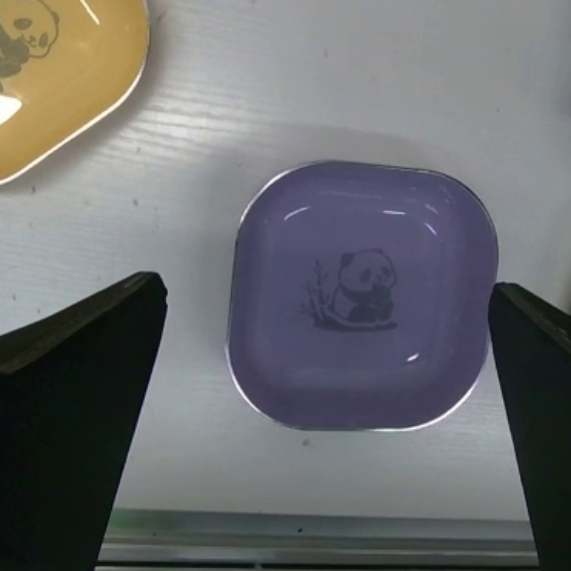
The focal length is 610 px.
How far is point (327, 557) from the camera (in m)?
0.370
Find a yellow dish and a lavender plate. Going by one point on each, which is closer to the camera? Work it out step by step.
Yellow dish: at (3, 25), depth ≈ 29.9 cm
Lavender plate: at (367, 263), depth ≈ 34.8 cm
Compare the depths: 29.9 < 34.8
Answer: yellow dish
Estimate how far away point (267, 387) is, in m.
0.333
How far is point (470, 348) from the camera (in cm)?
34.7
